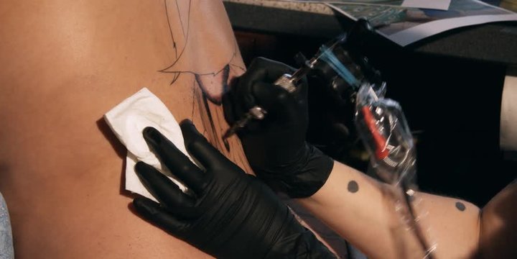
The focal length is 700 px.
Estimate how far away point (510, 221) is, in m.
0.88
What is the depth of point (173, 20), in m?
0.80
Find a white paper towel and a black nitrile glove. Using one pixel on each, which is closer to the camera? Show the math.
White paper towel: at (134, 139), depth: about 70.9 cm
Black nitrile glove: at (277, 131), depth: about 83.0 cm
Compare the depths: 70.9 < 83.0
Answer: white paper towel
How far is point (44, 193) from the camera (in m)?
0.71
